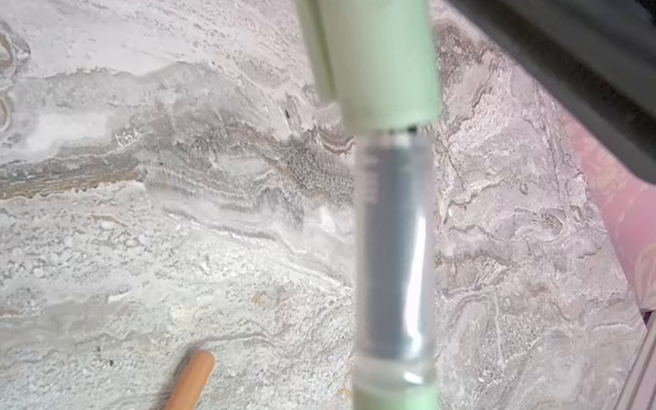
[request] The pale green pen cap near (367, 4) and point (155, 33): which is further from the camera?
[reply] Point (155, 33) lies farther out.
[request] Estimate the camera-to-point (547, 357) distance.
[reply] It's roughly 43.0 centimetres from the lens.
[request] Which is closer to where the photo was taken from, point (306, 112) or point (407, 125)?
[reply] Point (407, 125) is closer.
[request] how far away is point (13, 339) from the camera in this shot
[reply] Estimated at 20.7 centimetres.
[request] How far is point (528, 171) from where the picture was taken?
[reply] Somewhere near 50.0 centimetres.
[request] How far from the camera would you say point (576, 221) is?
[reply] Around 54.4 centimetres.
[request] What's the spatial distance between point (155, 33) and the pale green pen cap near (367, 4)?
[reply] Close to 24.7 centimetres.
